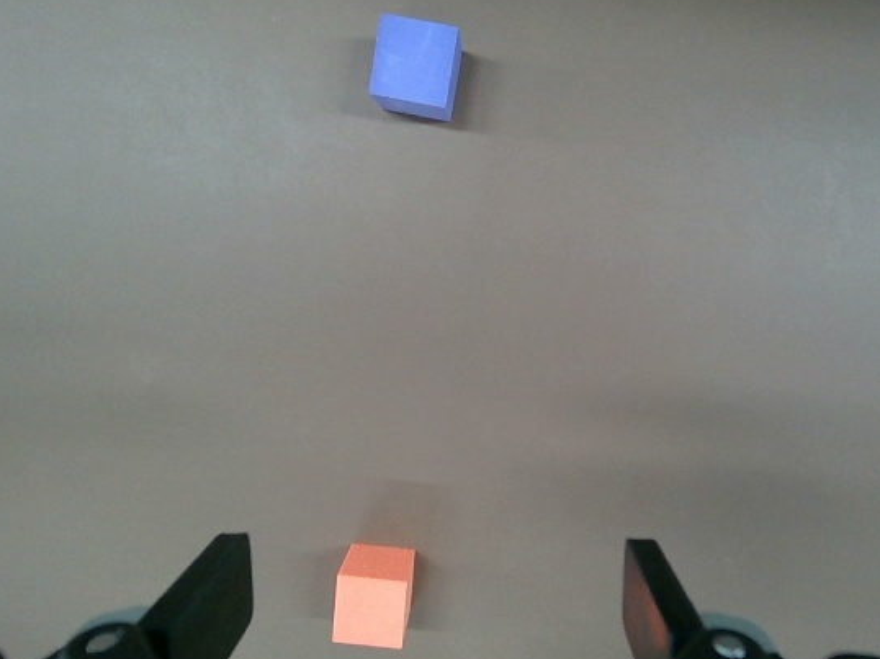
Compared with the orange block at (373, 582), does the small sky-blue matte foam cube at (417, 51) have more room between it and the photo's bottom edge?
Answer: yes
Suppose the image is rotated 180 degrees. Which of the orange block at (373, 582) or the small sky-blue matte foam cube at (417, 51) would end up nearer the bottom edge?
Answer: the small sky-blue matte foam cube
